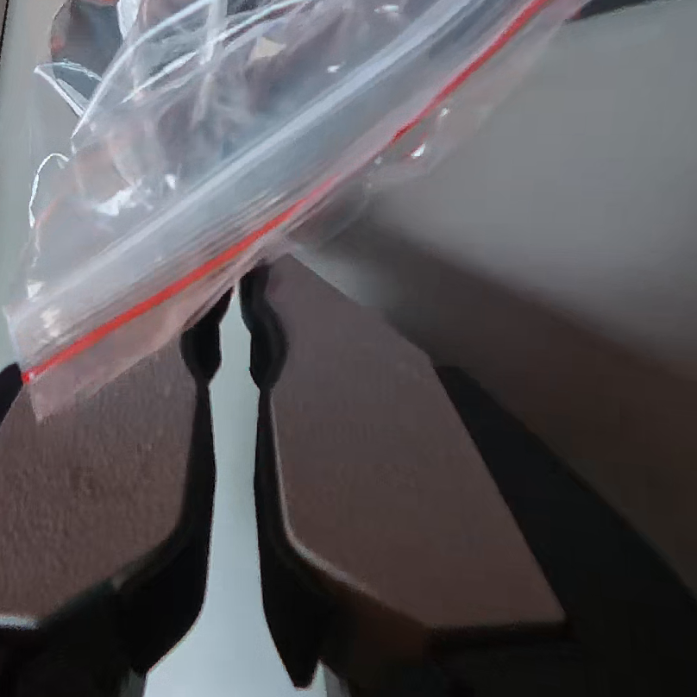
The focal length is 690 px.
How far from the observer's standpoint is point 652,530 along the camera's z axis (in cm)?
12.0

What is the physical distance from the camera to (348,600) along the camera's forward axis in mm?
70

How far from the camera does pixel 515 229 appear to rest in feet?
0.440

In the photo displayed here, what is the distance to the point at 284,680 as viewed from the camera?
14.1cm

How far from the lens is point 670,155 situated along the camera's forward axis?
12.5 centimetres

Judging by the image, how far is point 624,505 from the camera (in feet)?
0.398

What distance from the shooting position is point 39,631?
2.43 inches

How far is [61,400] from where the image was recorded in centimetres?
8.4
